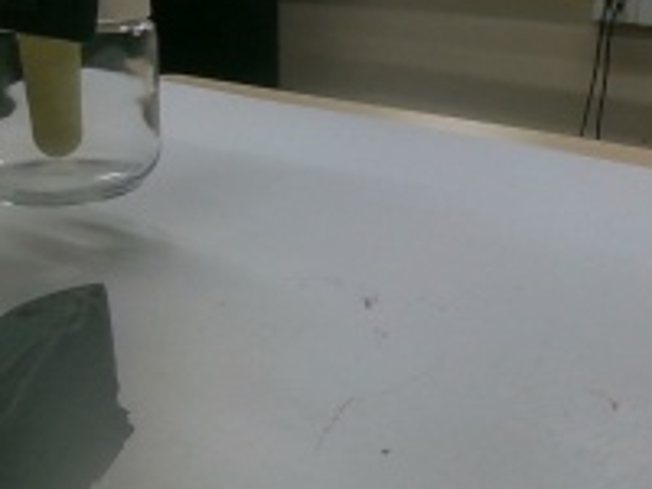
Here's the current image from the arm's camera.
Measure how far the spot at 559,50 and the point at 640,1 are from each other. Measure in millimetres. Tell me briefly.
Around 181 millimetres.

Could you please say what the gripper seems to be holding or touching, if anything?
Apparently a clear glass container

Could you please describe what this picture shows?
A clear glass container with a yellowish rounded piece visible in or through it is at the upper left, above a marked white tabletop with a wooden edge, with a dark grey-green piece at the lower left and a wall and dark cables behind.

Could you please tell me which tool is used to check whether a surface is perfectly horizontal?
A spirit level

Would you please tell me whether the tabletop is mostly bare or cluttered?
Mostly bare

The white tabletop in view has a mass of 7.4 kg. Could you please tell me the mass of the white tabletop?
7.4 kg

